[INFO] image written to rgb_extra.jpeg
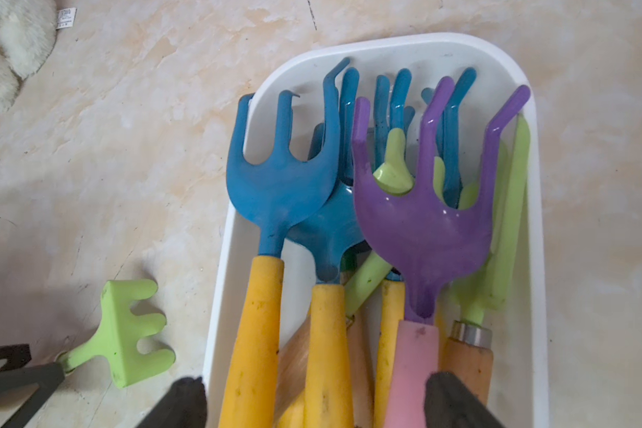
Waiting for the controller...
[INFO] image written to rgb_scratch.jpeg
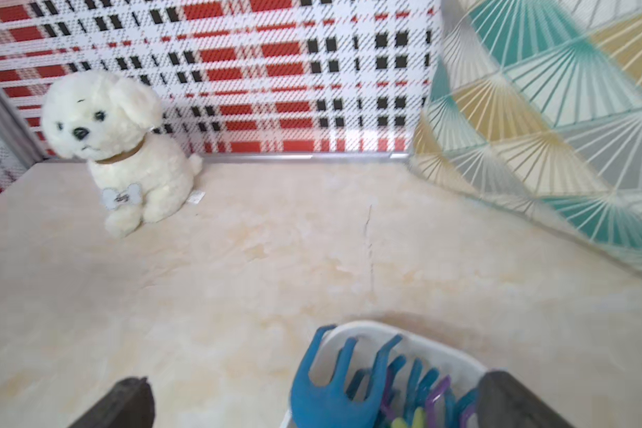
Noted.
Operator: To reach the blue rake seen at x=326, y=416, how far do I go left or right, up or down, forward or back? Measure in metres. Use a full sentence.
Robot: Relative to the jaws and in their own frame, the blue rake seen at x=326, y=416 is 0.01 metres to the right, 0.17 metres down and 0.11 metres forward.
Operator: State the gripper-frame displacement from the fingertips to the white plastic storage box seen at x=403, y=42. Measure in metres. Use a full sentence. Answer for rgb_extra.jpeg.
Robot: To land the fingertips on the white plastic storage box seen at x=403, y=42, translate the gripper 0.05 metres to the right, 0.08 metres up and 0.16 metres forward.
